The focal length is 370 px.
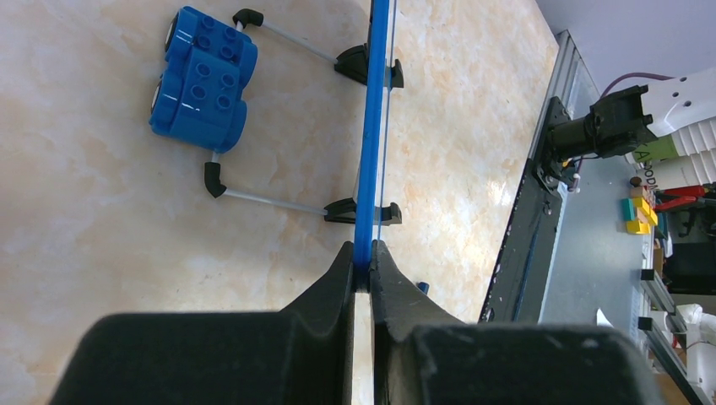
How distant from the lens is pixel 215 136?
245mm

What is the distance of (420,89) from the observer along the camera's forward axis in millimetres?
437

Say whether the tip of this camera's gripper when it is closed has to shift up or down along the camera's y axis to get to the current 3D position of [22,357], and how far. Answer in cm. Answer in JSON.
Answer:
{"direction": "down", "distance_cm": 6.3}

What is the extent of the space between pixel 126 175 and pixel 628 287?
948 mm

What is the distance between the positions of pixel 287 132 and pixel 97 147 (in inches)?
5.33

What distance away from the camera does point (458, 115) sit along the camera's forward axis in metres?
0.480

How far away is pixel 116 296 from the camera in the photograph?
0.221 meters

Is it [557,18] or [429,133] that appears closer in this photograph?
[429,133]

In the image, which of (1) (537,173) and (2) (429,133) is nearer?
(2) (429,133)

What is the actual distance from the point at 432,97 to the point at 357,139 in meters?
0.143

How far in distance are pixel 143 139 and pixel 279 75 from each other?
12.4 cm

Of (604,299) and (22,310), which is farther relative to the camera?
(604,299)

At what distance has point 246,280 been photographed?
27.3 cm

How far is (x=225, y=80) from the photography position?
244mm

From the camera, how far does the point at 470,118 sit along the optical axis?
1.630 ft

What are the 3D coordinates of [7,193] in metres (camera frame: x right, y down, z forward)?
(-0.195, -0.005, 0.197)

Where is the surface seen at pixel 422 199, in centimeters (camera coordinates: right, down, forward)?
(6.6, -0.3, 41.1)

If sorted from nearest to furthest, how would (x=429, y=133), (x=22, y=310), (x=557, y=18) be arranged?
1. (x=22, y=310)
2. (x=429, y=133)
3. (x=557, y=18)

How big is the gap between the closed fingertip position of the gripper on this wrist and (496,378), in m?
0.119

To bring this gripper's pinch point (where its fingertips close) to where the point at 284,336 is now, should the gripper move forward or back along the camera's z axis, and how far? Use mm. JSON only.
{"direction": "back", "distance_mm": 115}

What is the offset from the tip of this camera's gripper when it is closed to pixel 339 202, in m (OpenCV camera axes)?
(-0.021, -0.019, 0.169)

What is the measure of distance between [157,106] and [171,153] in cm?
3.5

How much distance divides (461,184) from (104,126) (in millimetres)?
371

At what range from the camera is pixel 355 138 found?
1.181 ft

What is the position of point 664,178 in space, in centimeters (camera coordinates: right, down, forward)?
(76.5, -6.1, 91.7)

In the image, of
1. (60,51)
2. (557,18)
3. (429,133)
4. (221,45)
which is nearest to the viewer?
(60,51)

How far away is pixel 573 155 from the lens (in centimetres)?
61.2
